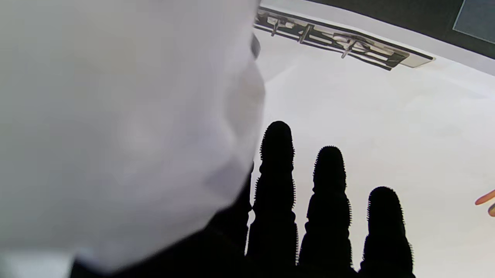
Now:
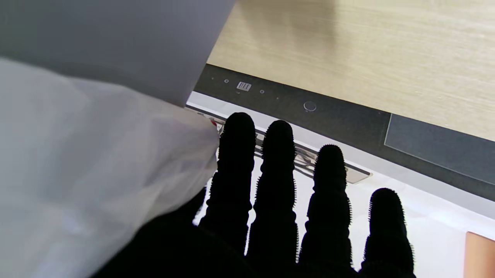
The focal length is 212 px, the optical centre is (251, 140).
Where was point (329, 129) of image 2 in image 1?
[392, 15]
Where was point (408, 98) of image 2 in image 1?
out of view
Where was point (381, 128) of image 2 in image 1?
[452, 11]
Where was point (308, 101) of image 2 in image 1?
out of view
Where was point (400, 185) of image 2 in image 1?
[465, 69]
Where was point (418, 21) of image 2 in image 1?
out of view
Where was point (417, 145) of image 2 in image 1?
[492, 27]
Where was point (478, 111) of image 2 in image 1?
out of view
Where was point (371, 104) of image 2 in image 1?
out of view
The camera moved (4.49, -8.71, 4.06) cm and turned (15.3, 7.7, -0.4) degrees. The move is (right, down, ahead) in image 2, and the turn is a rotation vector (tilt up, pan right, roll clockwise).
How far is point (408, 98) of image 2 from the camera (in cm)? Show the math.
Match in image 1: out of view, so can't triangulate
Depth ≈ 29.7 cm
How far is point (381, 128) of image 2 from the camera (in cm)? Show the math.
Match in image 1: (452, 11)
Lens distortion: too large to triangulate
Depth ≈ 38.0 cm
